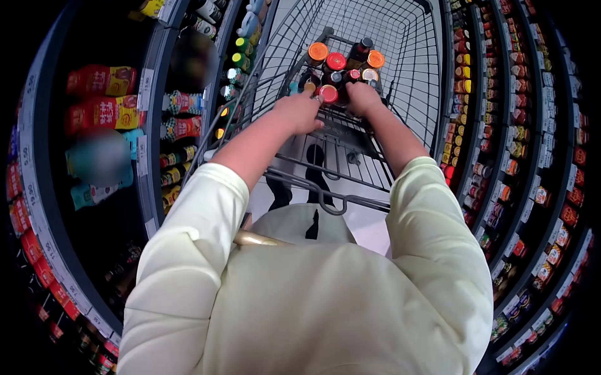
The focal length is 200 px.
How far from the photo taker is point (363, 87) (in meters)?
0.411

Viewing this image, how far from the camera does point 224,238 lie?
0.192 metres

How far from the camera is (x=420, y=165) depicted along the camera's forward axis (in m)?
0.265

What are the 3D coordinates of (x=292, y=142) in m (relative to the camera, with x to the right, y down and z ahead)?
(-0.047, -0.279, 1.173)

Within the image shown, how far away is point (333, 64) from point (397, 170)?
432mm

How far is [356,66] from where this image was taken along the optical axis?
0.554m

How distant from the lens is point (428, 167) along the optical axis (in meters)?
0.254

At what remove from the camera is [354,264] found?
0.205 m

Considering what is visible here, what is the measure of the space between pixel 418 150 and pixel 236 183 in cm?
29.6

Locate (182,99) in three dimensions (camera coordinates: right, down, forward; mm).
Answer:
(-370, -271, 478)

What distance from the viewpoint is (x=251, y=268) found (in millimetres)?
202

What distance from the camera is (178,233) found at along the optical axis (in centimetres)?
14.8

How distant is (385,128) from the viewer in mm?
345

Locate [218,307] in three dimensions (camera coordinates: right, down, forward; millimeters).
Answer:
(-80, 117, 150)
